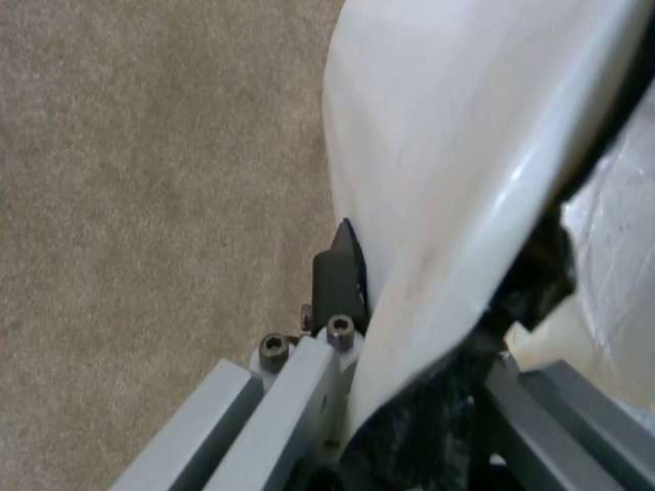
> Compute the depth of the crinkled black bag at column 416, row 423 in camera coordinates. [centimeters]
It's about 7.6cm away.
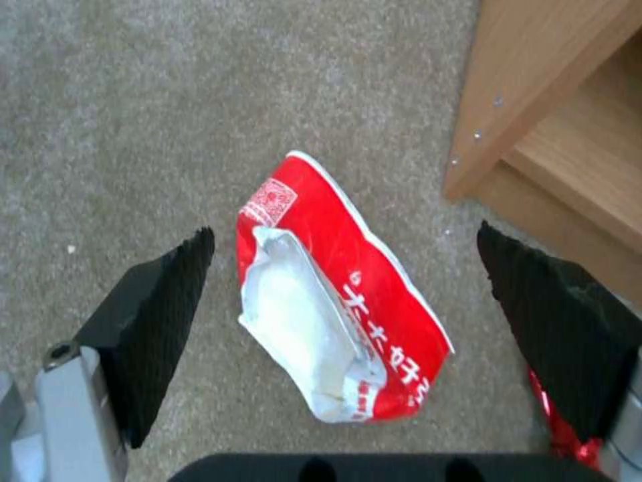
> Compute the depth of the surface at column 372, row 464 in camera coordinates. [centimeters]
It's about 4.9cm away.
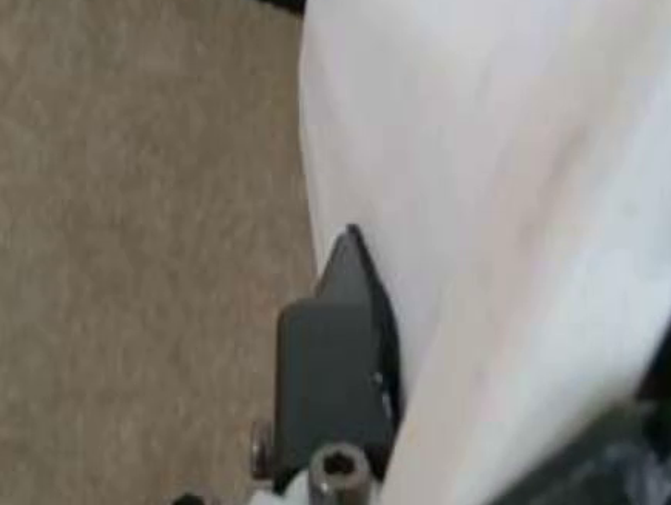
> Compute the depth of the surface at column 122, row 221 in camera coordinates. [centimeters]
It's about 50.4cm away.
